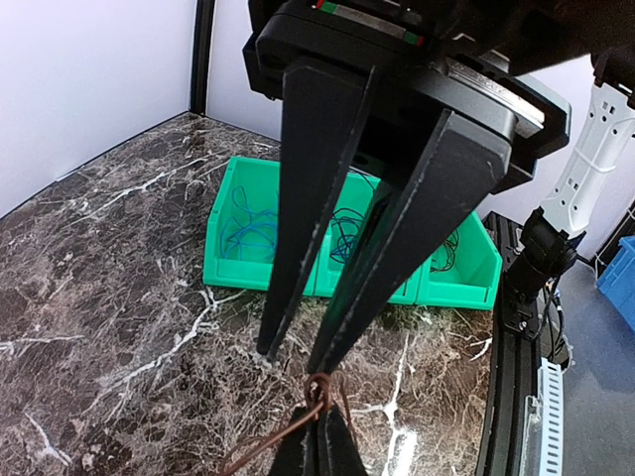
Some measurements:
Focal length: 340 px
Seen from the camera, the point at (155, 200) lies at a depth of 470 millimetres.
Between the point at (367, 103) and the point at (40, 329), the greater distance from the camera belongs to the point at (40, 329).
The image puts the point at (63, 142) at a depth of 473 millimetres.
